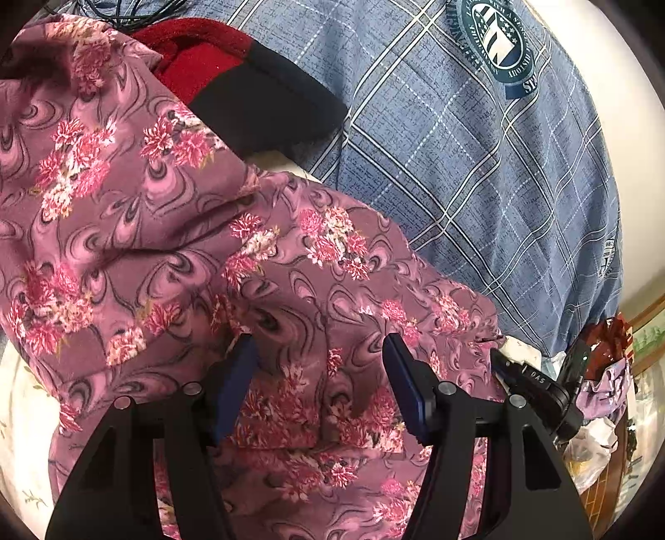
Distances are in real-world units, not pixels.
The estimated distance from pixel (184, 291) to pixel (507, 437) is 15.1 cm.
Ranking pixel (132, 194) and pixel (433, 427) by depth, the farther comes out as pixel (132, 194).
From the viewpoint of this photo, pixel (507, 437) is 4.9 cm away.
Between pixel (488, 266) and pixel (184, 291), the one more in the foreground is pixel (184, 291).
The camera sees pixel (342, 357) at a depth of 15.6 cm.
